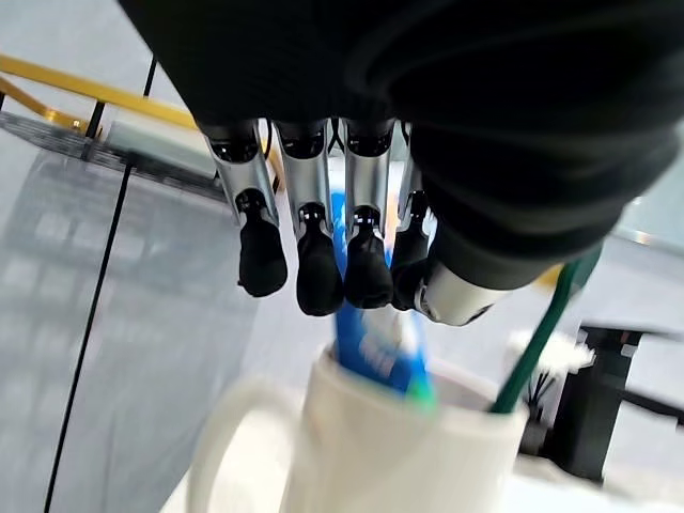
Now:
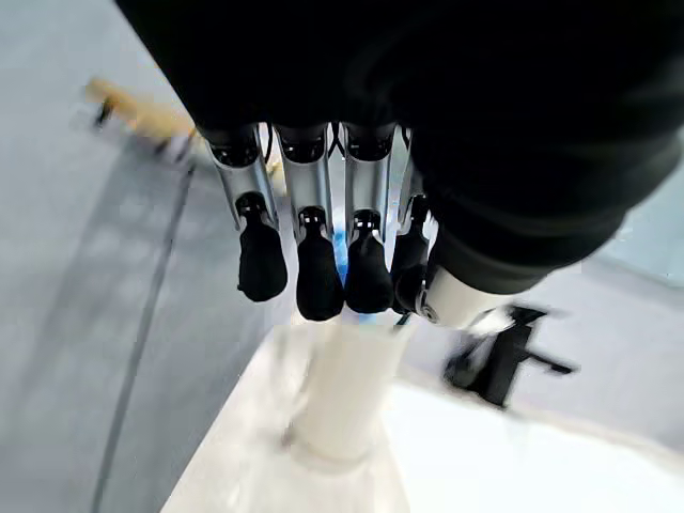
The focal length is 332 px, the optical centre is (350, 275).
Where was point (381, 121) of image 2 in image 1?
on the gripper
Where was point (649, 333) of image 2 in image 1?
out of view
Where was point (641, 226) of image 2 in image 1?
out of view
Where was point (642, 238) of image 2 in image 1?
out of view
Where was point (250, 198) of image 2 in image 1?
on the gripper
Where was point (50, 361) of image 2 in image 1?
out of view
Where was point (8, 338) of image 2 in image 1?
out of view
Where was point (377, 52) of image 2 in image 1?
on the gripper
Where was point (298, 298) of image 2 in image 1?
on the gripper
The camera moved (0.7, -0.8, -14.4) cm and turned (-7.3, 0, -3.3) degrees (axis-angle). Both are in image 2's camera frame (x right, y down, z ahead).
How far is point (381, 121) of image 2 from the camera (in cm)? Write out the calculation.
Same point in image 1: it moves with the camera, so can't triangulate
Depth by eye ~ 7.9 cm
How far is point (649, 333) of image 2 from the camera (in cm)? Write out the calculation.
Same point in image 1: out of view, so can't triangulate
Depth by eye ~ 63.1 cm
